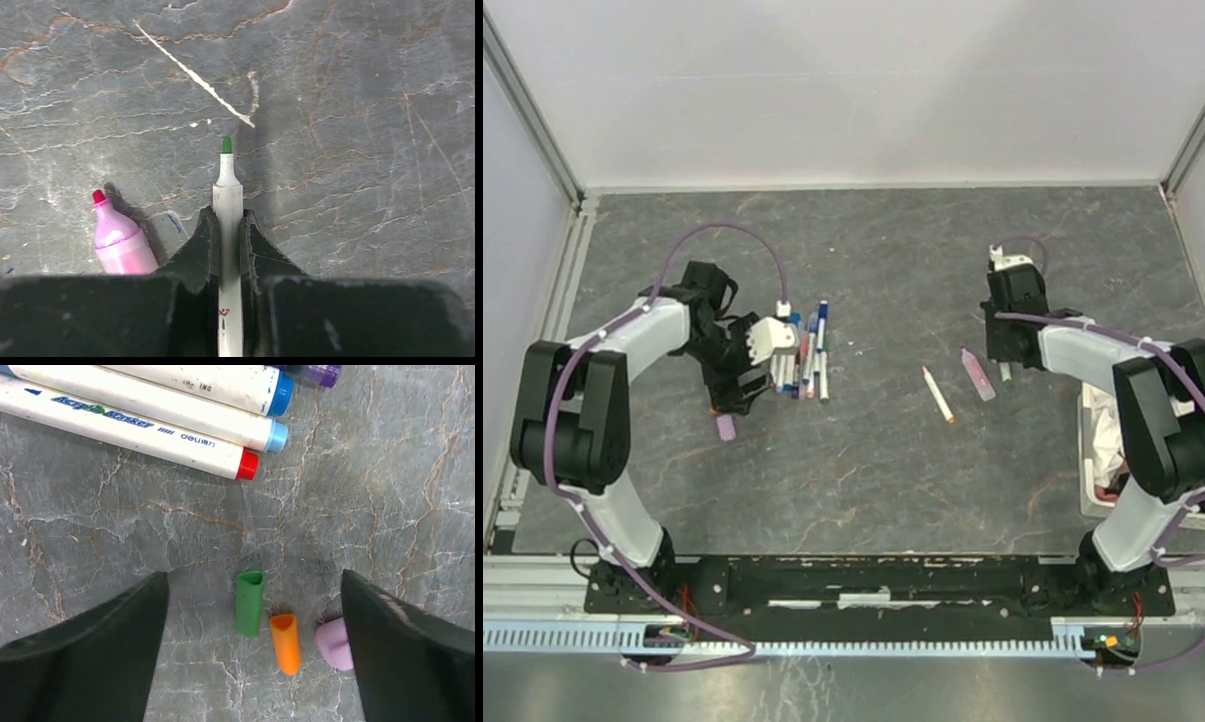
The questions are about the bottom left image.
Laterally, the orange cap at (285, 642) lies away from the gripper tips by 0.015 metres to the right.
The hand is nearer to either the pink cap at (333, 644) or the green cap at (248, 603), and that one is the green cap.
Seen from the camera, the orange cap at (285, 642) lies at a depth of 0.161 metres.
